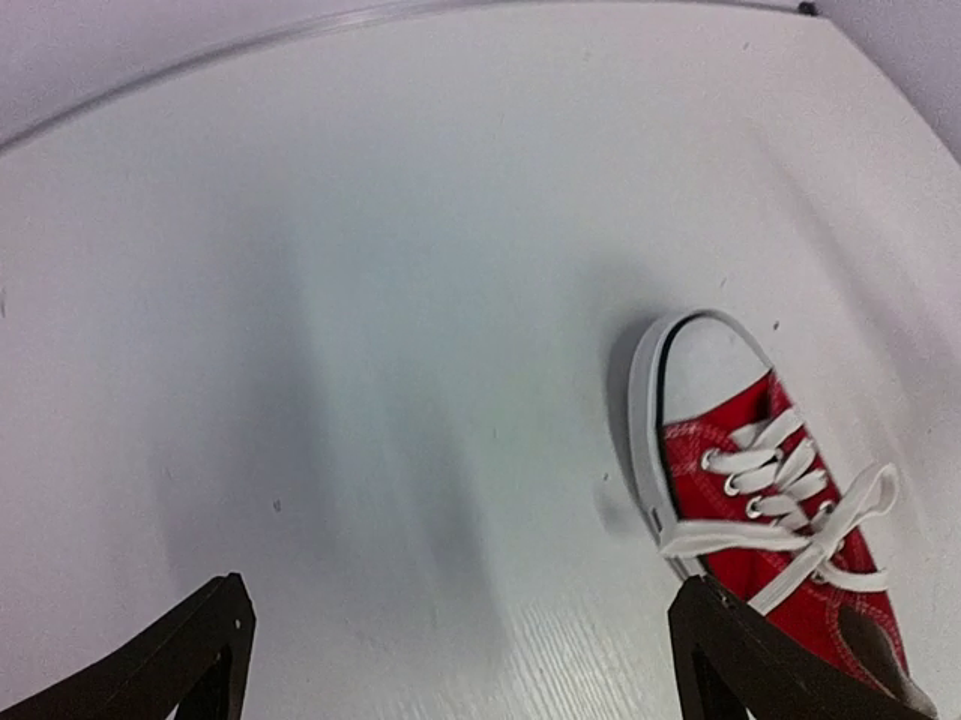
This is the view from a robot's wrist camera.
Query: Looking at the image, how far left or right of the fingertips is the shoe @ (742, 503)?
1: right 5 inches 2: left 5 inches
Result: 1
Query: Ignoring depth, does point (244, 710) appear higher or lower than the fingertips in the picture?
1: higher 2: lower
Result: 2
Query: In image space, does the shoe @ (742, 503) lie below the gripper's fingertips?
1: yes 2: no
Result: 2
